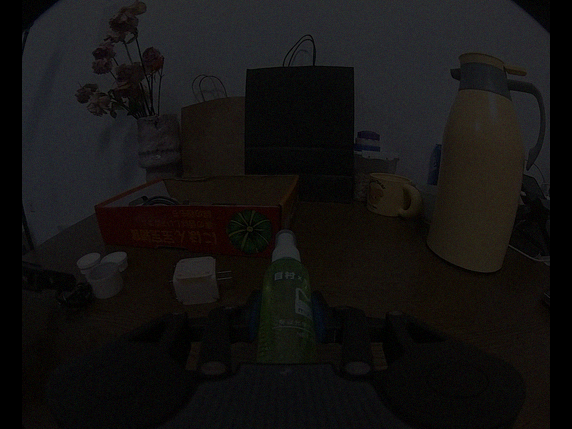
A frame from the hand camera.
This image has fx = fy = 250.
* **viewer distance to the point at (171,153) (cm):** 61
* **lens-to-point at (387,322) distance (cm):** 8
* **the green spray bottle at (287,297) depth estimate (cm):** 12
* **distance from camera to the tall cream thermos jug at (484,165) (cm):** 22
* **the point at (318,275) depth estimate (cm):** 28
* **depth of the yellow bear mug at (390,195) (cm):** 46
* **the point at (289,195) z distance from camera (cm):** 34
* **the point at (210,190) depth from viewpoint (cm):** 53
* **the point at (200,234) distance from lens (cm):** 32
